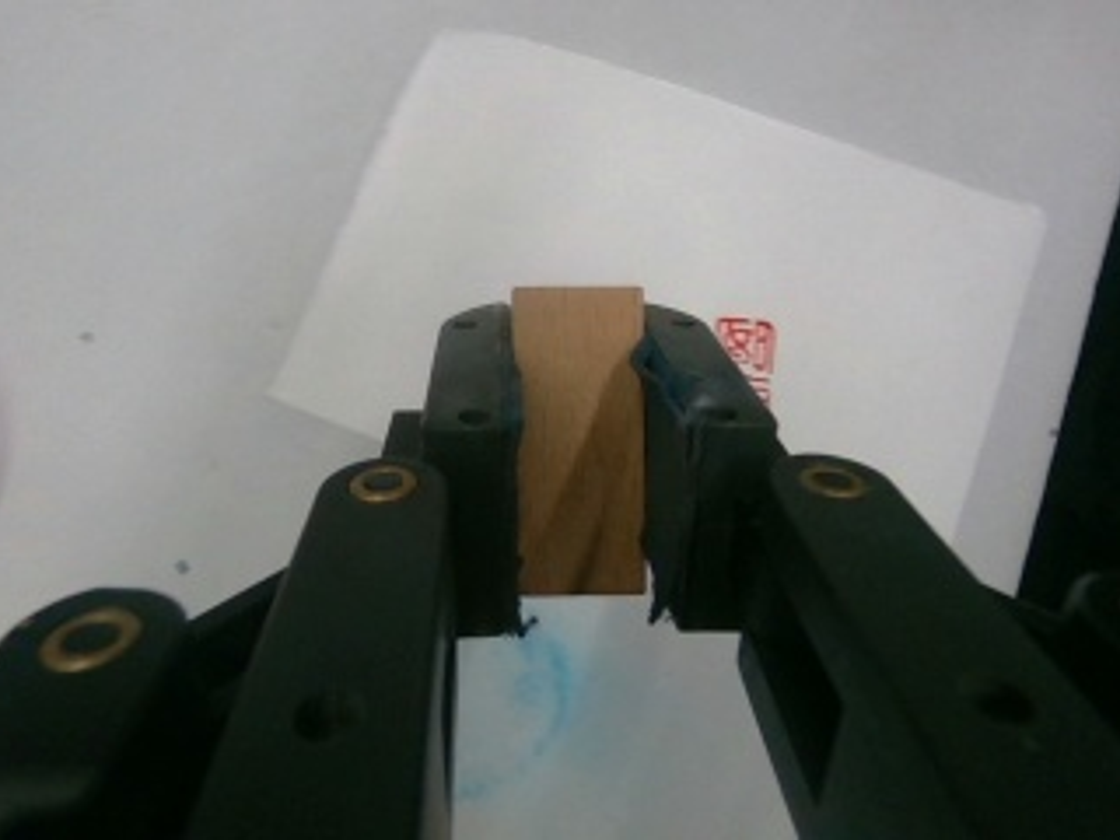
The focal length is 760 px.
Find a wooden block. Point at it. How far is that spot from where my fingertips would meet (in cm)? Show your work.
Where the fingertips would meet: pixel (562, 387), depth ≈ 10.8 cm
Wooden block: pixel (575, 323), depth ≈ 10.2 cm
Forward = object depth - fingertip depth = 10.2 - 10.8 = -0.6 cm
Right of the fingertips ≈ 0.2 cm
Down from the fingertips ≈ -0.8 cm
Total distance = √(forward² + right² + down²) = √((-0.6)² + 0.2² + (-0.8)²) = 1.0 cm
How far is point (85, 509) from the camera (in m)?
0.166
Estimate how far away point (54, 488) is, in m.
0.167
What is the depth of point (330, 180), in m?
0.178
